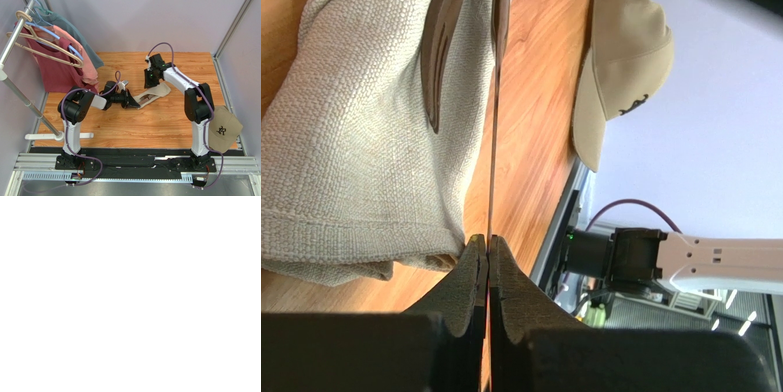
Next: the spot at (x=734, y=215) or the napkin seen at (x=348, y=159), which is closer to the camera?
=> The napkin seen at (x=348, y=159).
Find the depth of the spot at (x=565, y=263).
=> 0.526 metres.
Tell me how far into the scene the spot at (x=738, y=81) sits, measured from the camera.
=> 0.619 metres.
